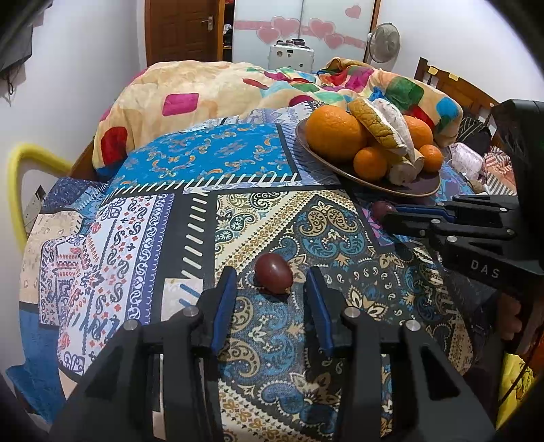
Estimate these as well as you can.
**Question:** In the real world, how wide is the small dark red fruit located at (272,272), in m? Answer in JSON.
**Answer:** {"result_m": 0.025}

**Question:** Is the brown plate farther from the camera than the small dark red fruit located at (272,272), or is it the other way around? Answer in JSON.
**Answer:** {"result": "brown plate"}

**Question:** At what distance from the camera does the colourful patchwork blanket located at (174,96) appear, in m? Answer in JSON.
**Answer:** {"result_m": 0.427}

